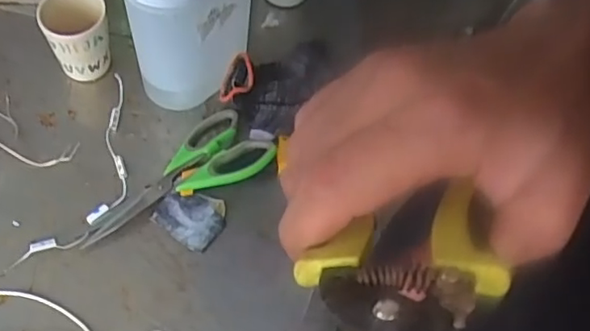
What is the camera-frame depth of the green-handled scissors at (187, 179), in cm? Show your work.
Edge pixels: (78, 241), (275, 157)
Actual size across the view ≈ 22.6 cm
Size in the image = √((275 − 78)² + (241 − 157)²) = 214 px
Focal length ≈ 600 px
Distance from the camera = focal length × actual size ÷ size in the image = 600 × 22.6 ÷ 214 = 63.4 cm
